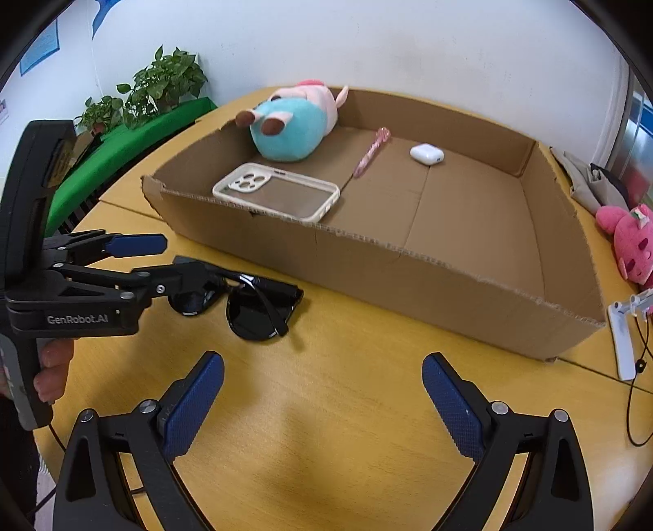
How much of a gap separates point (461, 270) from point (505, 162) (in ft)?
1.19

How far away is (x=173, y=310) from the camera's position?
20.9cm

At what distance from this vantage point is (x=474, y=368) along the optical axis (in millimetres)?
163

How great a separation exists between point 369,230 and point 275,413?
0.609 ft

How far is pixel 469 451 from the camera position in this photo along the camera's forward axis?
5.7 cm

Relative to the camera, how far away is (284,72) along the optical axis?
2.332ft

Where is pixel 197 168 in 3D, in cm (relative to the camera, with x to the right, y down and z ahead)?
(-16.1, -14.5, 26.8)

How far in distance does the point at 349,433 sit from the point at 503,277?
7.94 inches

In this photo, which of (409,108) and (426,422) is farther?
(409,108)

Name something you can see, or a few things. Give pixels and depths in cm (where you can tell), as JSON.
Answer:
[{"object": "box", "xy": [408, 269], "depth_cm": 13.6}, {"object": "pink plush", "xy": [630, 241]}, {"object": "sunglasses", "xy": [253, 306], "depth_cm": 20.1}, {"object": "white stand", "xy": [622, 339]}]

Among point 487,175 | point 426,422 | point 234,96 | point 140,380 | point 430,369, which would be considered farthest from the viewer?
point 234,96

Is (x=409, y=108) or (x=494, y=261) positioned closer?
(x=494, y=261)

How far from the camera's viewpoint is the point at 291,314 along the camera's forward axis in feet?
0.65

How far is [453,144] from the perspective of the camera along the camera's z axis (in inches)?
13.29

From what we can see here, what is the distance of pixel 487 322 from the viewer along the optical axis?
0.475ft

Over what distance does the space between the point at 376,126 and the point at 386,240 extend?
27.8 cm

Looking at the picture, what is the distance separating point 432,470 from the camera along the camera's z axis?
0.12m

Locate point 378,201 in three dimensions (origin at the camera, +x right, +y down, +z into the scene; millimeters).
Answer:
(63, -90, 269)
